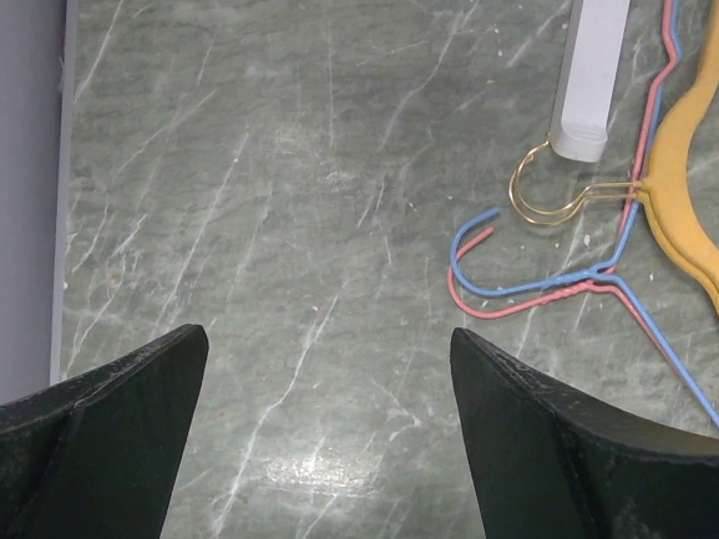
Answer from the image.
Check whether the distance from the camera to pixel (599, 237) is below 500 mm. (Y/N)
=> Y.
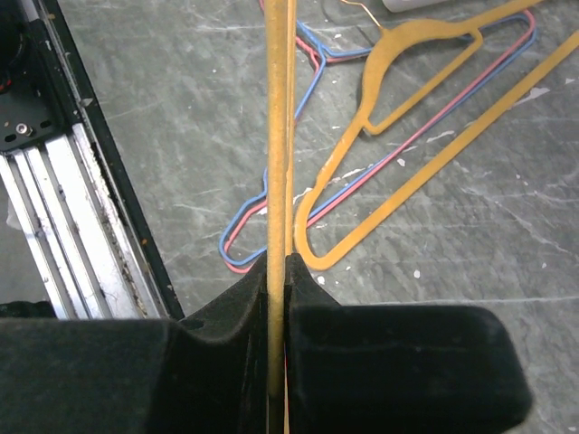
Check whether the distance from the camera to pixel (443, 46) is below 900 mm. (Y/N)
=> Y.
